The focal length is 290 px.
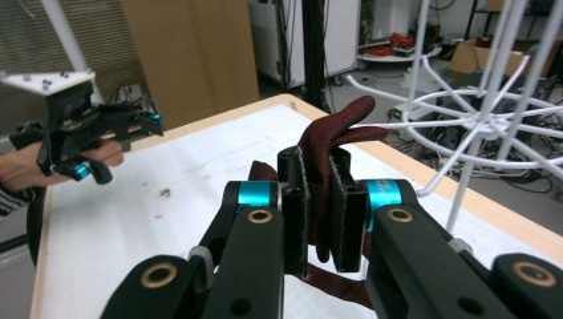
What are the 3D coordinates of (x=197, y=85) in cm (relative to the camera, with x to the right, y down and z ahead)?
(-58.1, -50.5, 198.9)

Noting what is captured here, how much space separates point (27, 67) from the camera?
6.262 ft

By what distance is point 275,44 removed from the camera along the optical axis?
2.291m

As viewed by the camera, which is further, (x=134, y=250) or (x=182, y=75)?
(x=182, y=75)

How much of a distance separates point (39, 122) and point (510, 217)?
635 mm

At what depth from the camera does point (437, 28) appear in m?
2.903

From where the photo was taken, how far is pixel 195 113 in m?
2.070

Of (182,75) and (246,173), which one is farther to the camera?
(182,75)

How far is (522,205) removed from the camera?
1.337 metres

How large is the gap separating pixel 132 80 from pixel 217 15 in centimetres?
90.8

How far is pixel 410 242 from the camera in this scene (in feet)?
0.198

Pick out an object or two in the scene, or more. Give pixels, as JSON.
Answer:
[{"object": "dark red bow tie", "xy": [332, 142]}]

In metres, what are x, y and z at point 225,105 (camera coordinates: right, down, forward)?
(-0.421, -0.398, 2.161)

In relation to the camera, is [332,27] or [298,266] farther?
[332,27]

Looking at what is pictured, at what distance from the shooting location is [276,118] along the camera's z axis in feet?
2.204

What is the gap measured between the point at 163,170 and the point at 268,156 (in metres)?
0.197

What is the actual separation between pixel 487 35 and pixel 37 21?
3375mm

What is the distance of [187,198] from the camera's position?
463 millimetres
